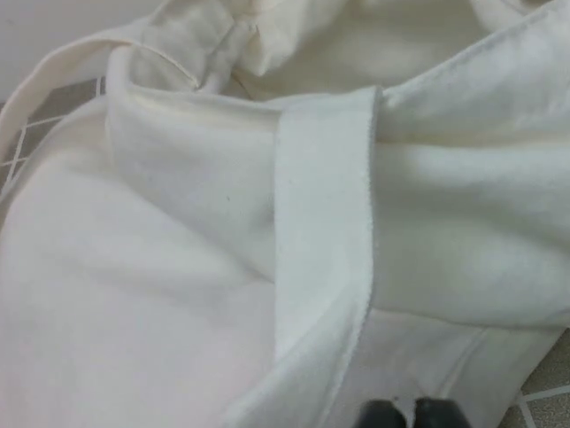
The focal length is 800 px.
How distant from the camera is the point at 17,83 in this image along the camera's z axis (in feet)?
1.970

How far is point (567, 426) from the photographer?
0.891ft

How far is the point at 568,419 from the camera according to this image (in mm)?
274

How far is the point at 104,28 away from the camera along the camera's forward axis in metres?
0.575

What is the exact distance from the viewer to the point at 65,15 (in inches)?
22.43

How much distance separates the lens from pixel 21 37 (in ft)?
1.899
